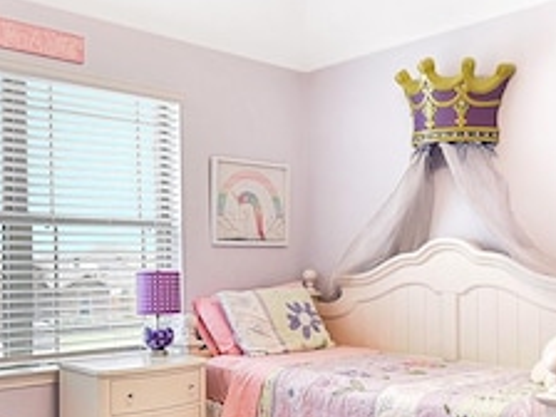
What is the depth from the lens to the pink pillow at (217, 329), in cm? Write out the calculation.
Opposite edges: (201, 297), (226, 354)
Actual span parallel to the image plane ≈ 32.6 cm
Span in the image = √((226 − 201)² + (354 − 297)²) = 62 px
Focal length ≈ 720 px
Depth = focal length × actual span / span in the image = 720 × 32.6 / 62 = 378.6 cm
